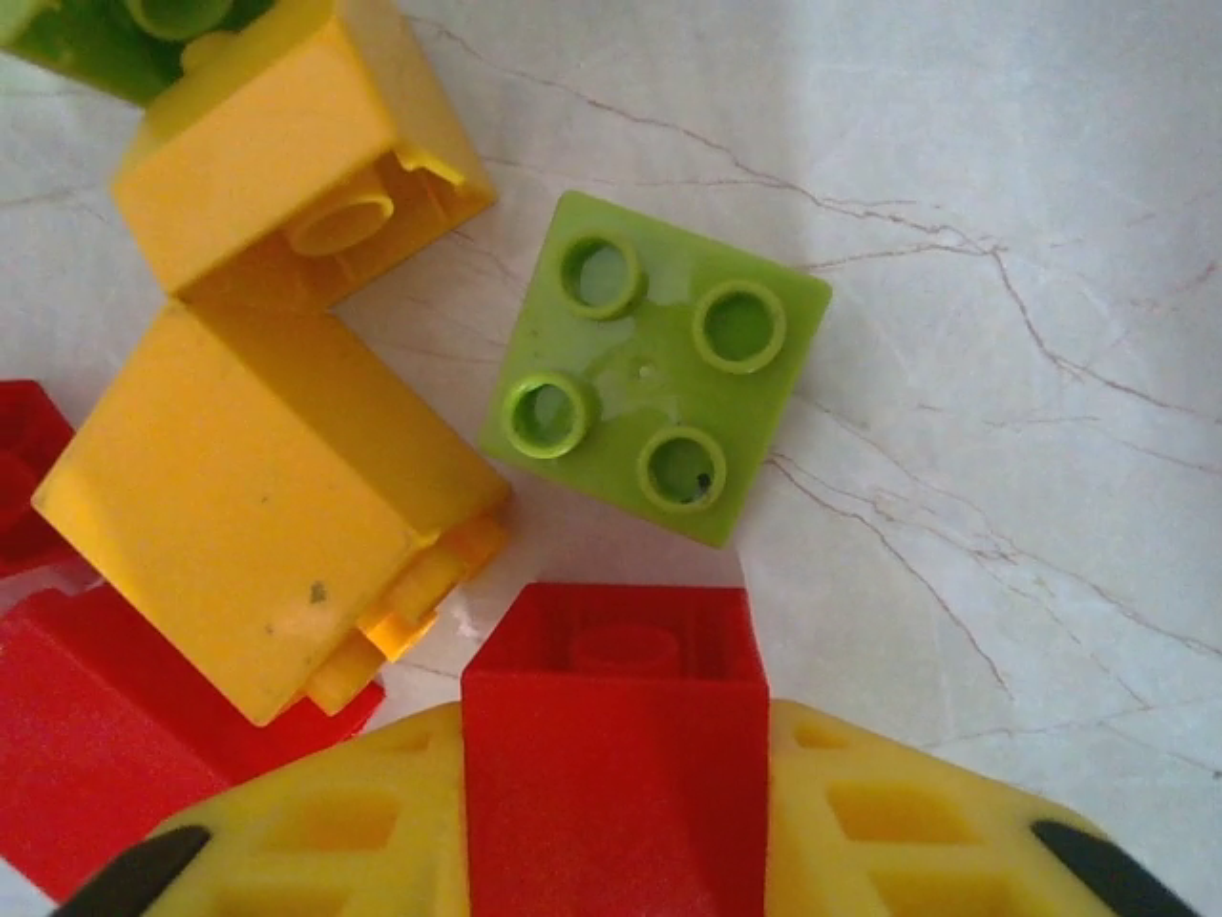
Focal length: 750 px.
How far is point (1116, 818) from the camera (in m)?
0.099
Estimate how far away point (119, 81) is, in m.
0.092
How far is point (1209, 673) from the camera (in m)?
0.094
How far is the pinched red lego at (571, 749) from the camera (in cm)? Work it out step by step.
Actual size: about 2.9 cm
Opposite edges: (464, 749), (766, 749)
Apparent size = 766 - 464 = 302 px
Distance from the camera = focal length * actual size / apparent size = 750 * 2.9 / 302 = 7.2 cm
